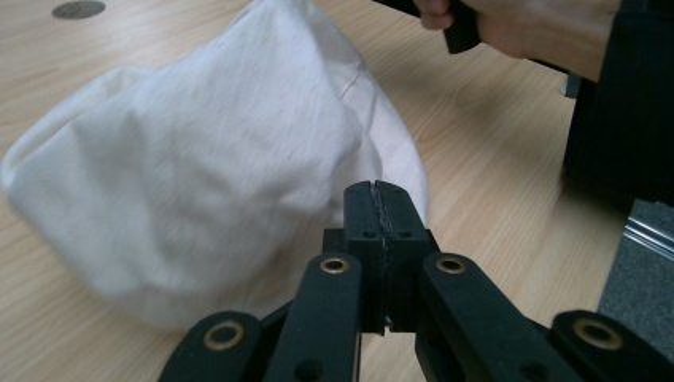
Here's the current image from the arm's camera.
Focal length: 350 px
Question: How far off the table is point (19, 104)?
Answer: Measured up from the table, point (19, 104) is at 0.0 centimeters.

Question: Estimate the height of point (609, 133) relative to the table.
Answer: Relative to the table, the height of point (609, 133) is 4.3 centimeters.

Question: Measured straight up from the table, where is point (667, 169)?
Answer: Measured up from the table, point (667, 169) is at 3.5 centimeters.

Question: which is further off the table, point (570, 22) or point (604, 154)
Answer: The one that's higher is point (570, 22).

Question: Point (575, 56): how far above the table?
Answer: Point (575, 56) is 6.4 centimeters above the table.

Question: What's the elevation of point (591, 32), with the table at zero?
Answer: Point (591, 32) is 8.0 centimeters above the table.

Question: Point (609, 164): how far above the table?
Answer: Relative to the table, the height of point (609, 164) is 2.5 centimeters.

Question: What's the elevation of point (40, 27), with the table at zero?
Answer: Measured up from the table, point (40, 27) is at 0.0 centimeters.

